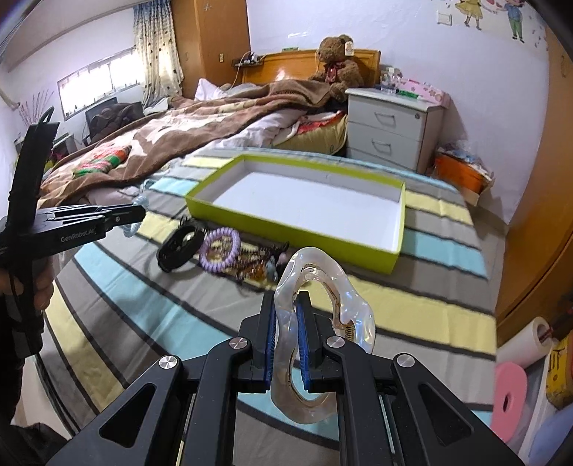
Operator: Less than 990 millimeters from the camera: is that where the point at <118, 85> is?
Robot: No.
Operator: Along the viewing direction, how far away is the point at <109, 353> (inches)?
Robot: 6.0 inches.
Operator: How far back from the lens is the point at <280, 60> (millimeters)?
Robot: 1522 millimeters.
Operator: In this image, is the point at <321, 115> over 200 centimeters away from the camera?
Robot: No.
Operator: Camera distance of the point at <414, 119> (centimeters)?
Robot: 74.8 centimeters.
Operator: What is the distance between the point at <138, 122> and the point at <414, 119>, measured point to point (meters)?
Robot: 1.963 meters.
